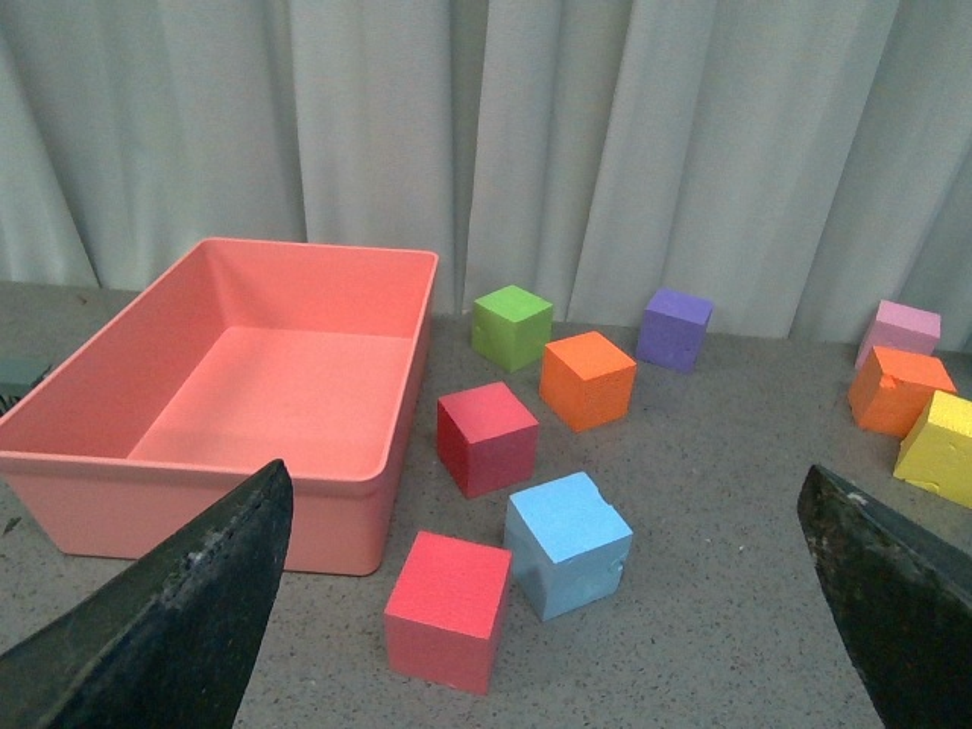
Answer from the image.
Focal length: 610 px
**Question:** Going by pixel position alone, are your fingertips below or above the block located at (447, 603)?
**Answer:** Above.

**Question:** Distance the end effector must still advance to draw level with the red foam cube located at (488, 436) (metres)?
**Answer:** 0.284 metres.

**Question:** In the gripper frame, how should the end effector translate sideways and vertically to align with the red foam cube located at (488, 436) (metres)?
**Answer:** 0.008 metres to the left, then 0.196 metres down.

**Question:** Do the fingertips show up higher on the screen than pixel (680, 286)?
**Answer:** No.

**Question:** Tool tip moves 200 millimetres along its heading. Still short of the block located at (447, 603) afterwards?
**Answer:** No.

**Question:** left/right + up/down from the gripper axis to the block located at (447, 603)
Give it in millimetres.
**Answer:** 31 millimetres to the left, then 205 millimetres down.

